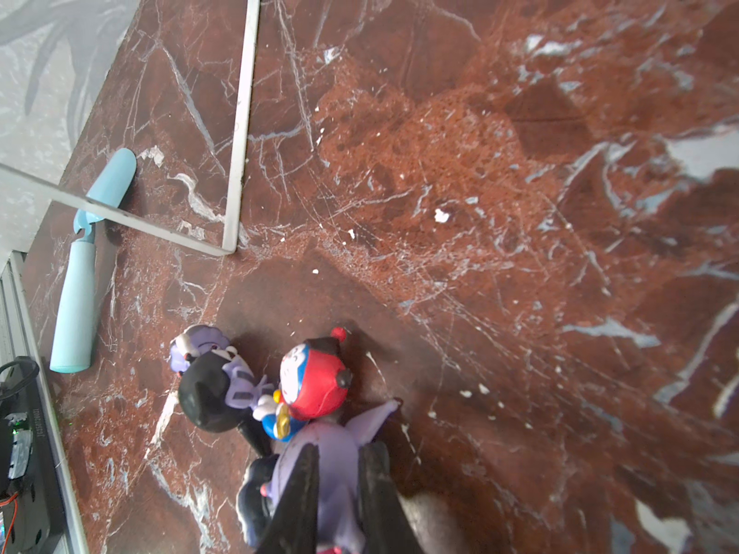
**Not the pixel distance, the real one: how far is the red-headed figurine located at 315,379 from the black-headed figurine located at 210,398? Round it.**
5 cm.

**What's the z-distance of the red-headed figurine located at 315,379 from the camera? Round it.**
11 cm.

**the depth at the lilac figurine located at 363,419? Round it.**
12 cm.

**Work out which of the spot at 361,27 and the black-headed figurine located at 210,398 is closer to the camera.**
The black-headed figurine located at 210,398.

